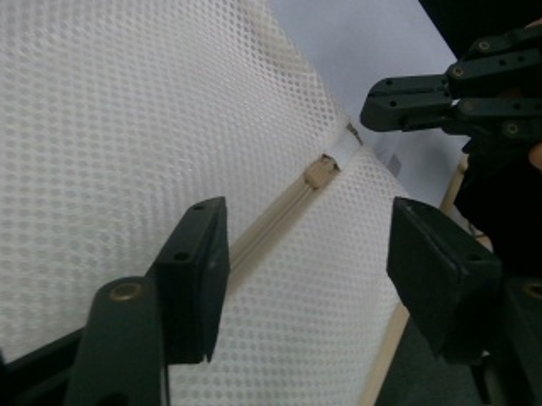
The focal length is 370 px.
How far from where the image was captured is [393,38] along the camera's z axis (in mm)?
289

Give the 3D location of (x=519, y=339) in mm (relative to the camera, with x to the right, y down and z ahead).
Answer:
(40, 22, 59)

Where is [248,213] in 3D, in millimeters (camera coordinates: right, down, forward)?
(-10, 5, 155)

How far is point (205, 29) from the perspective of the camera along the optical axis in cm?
17.2

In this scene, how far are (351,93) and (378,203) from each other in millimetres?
78

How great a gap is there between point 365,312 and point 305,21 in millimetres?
175

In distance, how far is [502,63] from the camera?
0.590 feet

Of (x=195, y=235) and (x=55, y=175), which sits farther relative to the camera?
(x=55, y=175)

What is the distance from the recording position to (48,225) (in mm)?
112

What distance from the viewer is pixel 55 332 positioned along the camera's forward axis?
0.322 feet

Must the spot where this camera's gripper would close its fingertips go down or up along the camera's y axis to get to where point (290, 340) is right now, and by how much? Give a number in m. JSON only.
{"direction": "down", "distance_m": 0.048}

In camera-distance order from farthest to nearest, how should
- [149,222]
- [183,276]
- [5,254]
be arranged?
1. [149,222]
2. [5,254]
3. [183,276]

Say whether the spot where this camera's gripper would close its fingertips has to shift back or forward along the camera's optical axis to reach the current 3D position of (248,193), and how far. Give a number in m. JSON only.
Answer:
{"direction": "forward", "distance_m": 0.045}

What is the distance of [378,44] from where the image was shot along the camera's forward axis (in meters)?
0.27

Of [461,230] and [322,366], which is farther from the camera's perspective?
[322,366]

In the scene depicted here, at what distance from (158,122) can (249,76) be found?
60 mm

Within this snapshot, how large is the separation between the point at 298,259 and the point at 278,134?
61 millimetres

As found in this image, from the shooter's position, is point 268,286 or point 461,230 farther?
point 268,286

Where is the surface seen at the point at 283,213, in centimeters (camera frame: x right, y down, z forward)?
(0.6, 0.5, 16.6)

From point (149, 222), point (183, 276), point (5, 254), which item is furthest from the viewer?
point (149, 222)

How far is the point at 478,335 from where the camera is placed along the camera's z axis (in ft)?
0.23

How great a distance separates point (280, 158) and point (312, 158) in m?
0.02

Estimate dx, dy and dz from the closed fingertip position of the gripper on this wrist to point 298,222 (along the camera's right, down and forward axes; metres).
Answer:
(0.003, 0.001, 0.056)

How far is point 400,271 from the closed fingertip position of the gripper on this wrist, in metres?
0.03

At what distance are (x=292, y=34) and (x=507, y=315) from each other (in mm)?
193

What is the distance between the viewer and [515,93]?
0.618ft

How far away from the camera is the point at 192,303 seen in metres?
0.07
